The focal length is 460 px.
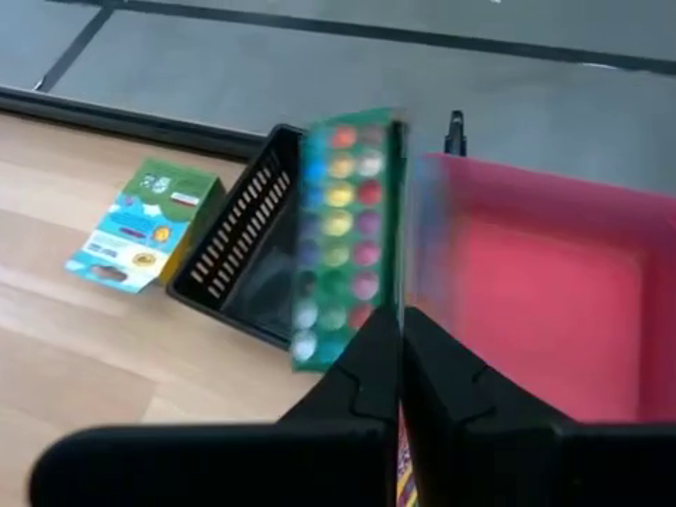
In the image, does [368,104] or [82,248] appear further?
[368,104]

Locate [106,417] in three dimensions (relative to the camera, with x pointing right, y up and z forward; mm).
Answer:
(-159, -113, 321)

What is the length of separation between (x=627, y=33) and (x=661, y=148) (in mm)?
552

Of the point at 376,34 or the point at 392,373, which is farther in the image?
the point at 376,34

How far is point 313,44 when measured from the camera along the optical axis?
1.751 m

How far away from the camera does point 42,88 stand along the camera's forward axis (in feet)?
5.896

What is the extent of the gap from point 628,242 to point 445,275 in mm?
136

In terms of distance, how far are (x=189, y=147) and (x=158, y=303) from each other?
151mm

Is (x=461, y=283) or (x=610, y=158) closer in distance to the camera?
(x=461, y=283)

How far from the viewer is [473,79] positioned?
1.586m

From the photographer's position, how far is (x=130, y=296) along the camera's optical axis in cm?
36.4

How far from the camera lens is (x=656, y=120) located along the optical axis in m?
1.416

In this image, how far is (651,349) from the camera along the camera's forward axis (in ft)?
0.927

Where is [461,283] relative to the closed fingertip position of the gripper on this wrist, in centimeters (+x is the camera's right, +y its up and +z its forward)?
(7.6, -0.4, 22.5)

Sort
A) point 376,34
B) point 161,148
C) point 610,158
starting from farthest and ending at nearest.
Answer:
point 376,34 > point 610,158 > point 161,148

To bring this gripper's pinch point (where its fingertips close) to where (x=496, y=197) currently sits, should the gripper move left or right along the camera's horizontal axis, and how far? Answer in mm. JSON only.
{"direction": "right", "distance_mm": 103}

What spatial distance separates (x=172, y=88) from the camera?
1715mm

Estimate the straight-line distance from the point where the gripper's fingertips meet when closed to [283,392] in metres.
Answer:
0.226

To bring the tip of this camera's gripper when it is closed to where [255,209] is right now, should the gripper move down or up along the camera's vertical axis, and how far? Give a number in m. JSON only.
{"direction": "up", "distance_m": 0.052}

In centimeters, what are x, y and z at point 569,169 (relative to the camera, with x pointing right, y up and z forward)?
(70.8, 25.6, 136.0)

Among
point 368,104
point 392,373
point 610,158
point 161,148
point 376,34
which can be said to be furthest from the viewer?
point 376,34

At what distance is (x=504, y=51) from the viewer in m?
1.638

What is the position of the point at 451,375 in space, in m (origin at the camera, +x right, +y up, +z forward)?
(0.018, -0.019, 0.071)

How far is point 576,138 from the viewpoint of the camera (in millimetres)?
1413

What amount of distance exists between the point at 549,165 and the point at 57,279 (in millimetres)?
1363

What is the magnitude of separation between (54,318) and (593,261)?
0.412 metres

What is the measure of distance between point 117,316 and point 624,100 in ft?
5.497
